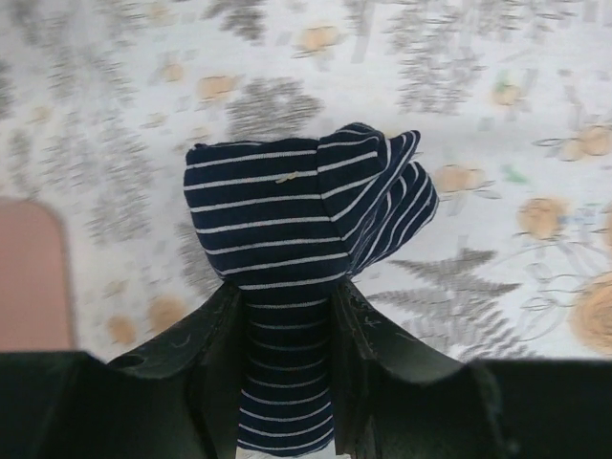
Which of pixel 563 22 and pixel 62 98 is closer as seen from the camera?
pixel 563 22

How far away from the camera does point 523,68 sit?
17.9 cm

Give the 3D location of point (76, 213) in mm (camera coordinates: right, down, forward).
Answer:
(-147, -10, 258)

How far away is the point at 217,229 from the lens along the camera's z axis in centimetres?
11.8

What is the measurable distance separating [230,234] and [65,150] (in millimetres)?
191

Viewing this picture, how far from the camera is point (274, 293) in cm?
12.1

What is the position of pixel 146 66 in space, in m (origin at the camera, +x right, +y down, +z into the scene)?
(-0.088, -0.090, 0.226)

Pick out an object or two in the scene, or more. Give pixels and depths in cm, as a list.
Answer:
- underwear (274, 211): 11.6 cm

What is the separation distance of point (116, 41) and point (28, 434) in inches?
9.78

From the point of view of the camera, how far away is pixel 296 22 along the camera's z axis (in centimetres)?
20.1

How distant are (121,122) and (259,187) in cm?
16.2

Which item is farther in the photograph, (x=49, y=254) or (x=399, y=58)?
(x=49, y=254)

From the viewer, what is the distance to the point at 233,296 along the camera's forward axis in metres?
0.113

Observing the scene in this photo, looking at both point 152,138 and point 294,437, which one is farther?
point 152,138

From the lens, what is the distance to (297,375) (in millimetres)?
126

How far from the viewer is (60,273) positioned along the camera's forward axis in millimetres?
259

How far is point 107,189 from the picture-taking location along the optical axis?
0.248m

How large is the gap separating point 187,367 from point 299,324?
61 mm
